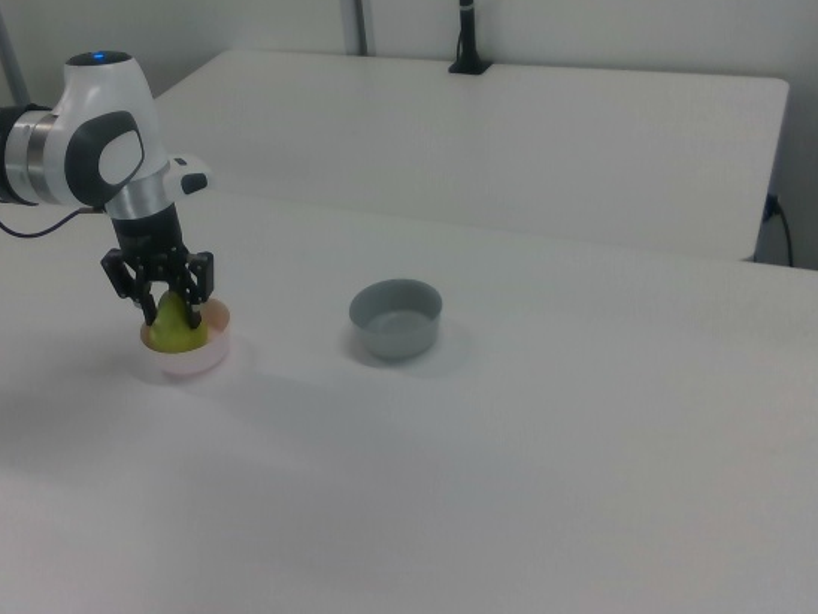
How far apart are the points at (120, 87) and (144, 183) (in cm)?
11.2
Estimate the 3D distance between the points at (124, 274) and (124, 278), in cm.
1.5
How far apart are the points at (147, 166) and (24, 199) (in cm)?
13.5
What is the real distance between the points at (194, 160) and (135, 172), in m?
0.092
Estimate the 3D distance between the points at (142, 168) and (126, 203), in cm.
4.6
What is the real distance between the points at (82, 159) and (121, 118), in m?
0.071
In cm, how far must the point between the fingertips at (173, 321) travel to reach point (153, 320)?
2.8
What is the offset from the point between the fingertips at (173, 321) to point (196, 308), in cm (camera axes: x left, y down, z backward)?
-3.4, -1.9, 3.3
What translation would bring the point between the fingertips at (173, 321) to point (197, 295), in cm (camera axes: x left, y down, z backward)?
-3.9, -3.7, 5.3
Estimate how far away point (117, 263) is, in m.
1.118
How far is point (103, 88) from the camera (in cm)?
93.2
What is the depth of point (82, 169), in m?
0.892
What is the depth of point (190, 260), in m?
1.084
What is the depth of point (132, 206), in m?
1.013
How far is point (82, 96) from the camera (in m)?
0.920
